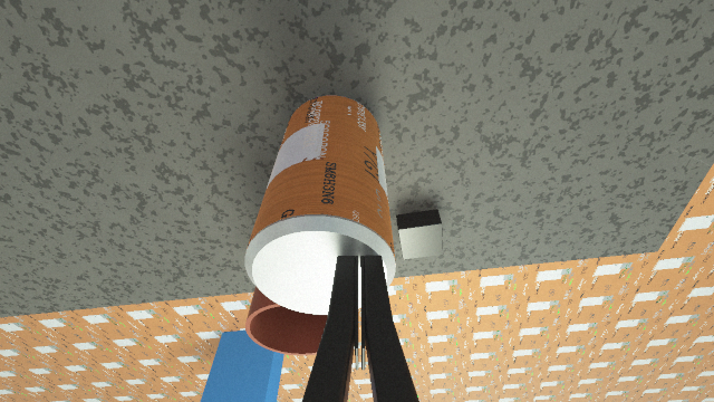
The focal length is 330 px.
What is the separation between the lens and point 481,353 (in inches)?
90.22

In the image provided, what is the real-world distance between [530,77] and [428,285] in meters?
1.69

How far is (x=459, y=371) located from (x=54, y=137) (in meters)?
2.77

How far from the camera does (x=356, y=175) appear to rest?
152mm

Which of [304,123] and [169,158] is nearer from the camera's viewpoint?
[304,123]

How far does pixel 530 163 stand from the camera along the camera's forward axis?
0.25 m

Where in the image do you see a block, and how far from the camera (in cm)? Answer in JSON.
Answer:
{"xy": [420, 233], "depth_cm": 27.5}

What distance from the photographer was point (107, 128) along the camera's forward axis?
0.23 metres

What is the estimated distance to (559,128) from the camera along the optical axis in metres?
0.23

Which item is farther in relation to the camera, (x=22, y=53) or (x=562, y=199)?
(x=562, y=199)

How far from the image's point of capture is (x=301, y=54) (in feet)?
0.66

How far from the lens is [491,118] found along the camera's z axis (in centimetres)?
22.9

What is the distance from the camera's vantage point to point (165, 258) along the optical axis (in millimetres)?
321

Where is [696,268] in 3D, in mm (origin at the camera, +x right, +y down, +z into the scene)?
(1739, 346, 1705)

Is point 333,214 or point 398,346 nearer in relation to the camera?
point 398,346

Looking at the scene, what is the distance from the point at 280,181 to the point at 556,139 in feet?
0.66

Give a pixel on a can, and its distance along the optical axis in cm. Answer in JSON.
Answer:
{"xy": [321, 206], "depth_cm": 13.0}

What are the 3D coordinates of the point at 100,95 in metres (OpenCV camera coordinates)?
(-0.167, -0.069, 0.217)

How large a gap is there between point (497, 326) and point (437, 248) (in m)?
2.08
